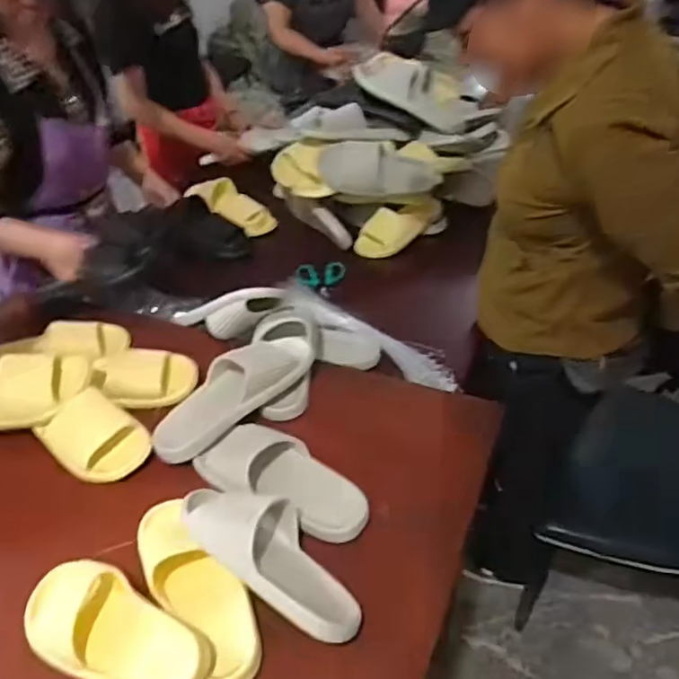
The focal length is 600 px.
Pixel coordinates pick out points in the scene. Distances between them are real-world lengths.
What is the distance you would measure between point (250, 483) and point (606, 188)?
2.093 ft

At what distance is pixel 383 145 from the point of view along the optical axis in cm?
142.6

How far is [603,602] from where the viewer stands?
1648 millimetres

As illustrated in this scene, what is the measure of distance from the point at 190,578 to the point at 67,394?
1.282 ft

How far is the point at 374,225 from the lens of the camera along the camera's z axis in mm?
1479

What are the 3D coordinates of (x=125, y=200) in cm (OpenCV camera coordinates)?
(-57.0, -36.9, 160.8)

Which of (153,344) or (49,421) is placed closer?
(49,421)

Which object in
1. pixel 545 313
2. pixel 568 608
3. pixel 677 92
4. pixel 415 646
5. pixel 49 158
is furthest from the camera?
pixel 568 608

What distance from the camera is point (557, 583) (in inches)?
68.43

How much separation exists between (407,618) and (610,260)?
0.619 meters

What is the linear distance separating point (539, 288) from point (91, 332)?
811 millimetres

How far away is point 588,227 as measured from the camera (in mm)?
932

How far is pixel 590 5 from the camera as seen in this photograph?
0.822 m

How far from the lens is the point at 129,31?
1.743 meters

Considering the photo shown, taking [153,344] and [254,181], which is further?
[254,181]

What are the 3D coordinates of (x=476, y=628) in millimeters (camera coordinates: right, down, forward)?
(356, 750, 1568)

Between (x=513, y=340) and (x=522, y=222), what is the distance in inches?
8.71

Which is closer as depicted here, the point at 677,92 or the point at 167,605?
the point at 167,605

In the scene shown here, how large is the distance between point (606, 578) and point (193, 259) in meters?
1.402

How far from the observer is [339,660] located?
68.5 centimetres

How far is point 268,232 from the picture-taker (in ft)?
5.267

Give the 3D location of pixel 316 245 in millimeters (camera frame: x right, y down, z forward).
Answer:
(-61, -250, 1608)

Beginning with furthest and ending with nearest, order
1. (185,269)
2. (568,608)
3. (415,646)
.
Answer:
(568,608)
(185,269)
(415,646)
